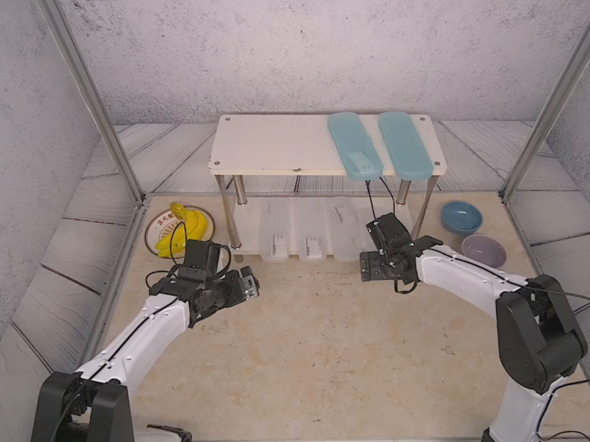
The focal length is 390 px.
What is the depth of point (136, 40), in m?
0.912
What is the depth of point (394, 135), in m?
0.869
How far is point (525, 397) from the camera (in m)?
0.547
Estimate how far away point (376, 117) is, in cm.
90.6
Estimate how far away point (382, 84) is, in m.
0.999
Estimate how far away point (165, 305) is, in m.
0.577
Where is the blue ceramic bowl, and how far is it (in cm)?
(460, 217), 114.8 cm
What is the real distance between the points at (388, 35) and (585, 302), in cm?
79.5
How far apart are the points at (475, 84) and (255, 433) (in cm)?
97.4
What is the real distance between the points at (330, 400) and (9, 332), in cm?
64.3
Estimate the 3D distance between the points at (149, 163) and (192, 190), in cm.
15.8
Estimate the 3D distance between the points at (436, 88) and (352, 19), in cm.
28.9
